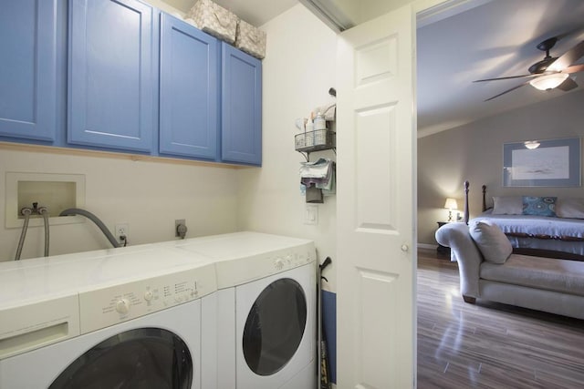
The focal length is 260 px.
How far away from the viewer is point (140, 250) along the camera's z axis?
1.34 m

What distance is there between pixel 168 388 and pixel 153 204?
1.11m

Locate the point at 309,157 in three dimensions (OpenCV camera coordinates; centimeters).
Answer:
(12, -25, 174)

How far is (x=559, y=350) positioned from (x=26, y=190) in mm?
3677

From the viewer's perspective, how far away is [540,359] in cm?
192

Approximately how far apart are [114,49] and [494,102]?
560cm

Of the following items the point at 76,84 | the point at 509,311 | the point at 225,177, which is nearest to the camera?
the point at 76,84

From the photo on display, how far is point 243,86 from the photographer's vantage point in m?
1.85

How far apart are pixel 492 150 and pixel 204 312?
6.32 metres

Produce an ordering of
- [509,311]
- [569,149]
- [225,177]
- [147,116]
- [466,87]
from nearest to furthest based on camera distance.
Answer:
[147,116] < [225,177] < [509,311] < [466,87] < [569,149]

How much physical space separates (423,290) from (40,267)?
11.7ft

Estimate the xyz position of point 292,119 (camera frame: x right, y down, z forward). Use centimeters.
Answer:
(0, -52, 182)

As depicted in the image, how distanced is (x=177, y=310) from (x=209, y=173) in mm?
1254

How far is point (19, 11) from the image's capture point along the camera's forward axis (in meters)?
1.03

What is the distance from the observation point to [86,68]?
3.88 feet

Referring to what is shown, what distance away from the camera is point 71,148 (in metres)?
1.17

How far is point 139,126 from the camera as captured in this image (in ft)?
4.41

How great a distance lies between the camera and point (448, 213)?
559 cm

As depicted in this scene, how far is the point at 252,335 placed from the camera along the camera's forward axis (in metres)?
1.19

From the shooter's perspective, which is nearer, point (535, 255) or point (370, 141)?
point (370, 141)

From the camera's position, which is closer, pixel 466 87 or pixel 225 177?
pixel 225 177

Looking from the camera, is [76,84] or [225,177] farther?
[225,177]

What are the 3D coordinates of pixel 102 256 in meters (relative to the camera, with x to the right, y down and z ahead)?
(-0.88, 0.29, 1.21)
